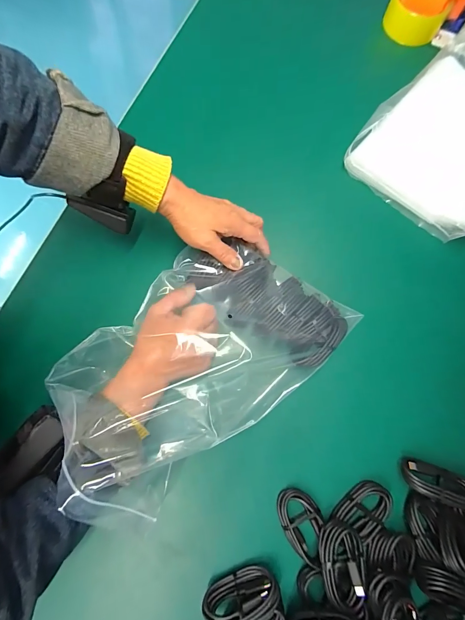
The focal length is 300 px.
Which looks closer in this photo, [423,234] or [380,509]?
[380,509]

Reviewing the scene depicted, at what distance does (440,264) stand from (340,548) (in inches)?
14.56

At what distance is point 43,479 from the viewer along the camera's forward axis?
26.4 centimetres

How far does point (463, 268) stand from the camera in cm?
41.1

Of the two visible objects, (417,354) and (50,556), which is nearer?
(50,556)

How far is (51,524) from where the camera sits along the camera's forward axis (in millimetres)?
250

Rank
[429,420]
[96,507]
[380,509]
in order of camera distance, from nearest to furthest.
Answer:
[96,507], [380,509], [429,420]

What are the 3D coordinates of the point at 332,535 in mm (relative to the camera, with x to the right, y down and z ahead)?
(101, 228, 300)

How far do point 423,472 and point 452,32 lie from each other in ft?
2.38

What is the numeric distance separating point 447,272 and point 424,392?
0.16m

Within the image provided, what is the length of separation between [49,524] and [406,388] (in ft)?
1.35

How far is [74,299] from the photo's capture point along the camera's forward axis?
1.340 ft

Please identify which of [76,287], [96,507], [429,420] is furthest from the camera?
[76,287]

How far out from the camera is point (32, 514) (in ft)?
0.80

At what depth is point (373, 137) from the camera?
45.2cm

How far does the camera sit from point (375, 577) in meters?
0.29

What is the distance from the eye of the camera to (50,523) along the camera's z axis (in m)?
0.25

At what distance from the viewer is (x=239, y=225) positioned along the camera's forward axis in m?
0.35

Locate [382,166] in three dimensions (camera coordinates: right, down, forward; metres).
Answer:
(0.219, -0.207, 0.449)

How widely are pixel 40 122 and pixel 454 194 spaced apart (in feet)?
1.62

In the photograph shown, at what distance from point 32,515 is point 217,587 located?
0.645 feet

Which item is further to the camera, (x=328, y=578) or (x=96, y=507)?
(x=328, y=578)

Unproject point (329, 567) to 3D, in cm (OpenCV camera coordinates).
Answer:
(9.4, 25.0, 28.6)
